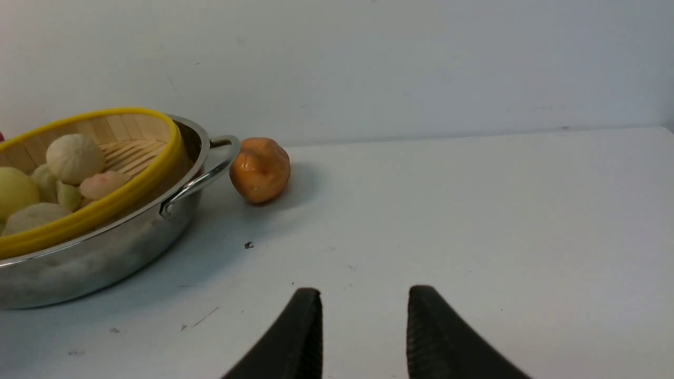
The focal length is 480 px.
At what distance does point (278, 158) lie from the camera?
0.483 metres

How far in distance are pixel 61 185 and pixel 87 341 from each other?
16.5 centimetres

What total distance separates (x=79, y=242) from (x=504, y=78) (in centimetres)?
44.6

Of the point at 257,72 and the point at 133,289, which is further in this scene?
the point at 257,72

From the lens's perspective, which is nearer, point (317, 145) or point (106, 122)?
point (106, 122)

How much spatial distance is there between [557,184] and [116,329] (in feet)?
1.355

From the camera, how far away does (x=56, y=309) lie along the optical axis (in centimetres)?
39.9

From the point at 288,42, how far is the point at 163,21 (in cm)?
13.9

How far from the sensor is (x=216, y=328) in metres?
0.362

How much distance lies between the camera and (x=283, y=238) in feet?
1.461

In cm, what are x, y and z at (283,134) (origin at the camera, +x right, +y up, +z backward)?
(-8.1, 8.1, -60.5)

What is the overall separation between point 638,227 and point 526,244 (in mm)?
96

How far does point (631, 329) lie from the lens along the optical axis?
316mm

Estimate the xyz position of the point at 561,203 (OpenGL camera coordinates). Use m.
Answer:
(0.197, -0.005, -0.440)

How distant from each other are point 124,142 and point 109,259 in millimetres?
195

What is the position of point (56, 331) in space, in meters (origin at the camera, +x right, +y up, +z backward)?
(-0.230, -0.105, -0.378)

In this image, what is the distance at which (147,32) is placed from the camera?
0.540 m

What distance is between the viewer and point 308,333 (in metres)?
0.093

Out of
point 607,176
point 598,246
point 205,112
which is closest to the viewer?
point 598,246

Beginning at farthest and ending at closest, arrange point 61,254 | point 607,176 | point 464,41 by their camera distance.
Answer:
point 464,41, point 607,176, point 61,254

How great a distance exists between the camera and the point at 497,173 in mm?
495

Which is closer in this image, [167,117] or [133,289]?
[133,289]

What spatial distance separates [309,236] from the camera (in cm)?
44.4
